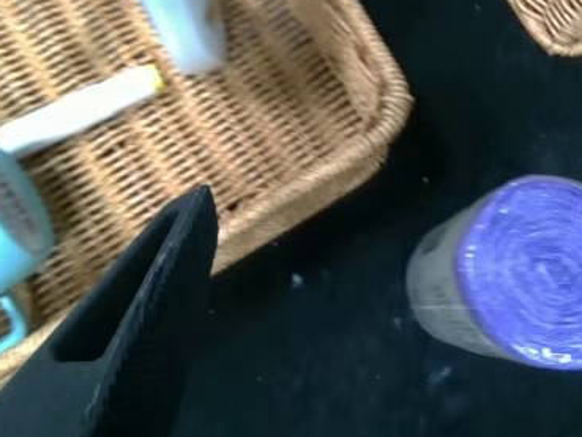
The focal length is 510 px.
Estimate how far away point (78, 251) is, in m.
0.26
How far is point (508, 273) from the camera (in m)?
0.16
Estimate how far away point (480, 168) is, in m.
0.28
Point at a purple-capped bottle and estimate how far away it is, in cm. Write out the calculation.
Pixel: (511, 294)
Opposite edges: (482, 198), (535, 365)
Span in the image = √((535 − 482)² + (365 − 198)²) = 175 px
Physical span ≈ 5.5 cm
Depth = focal length × physical span ÷ span in the image = 510 × 5.5 ÷ 175 = 16.0 cm
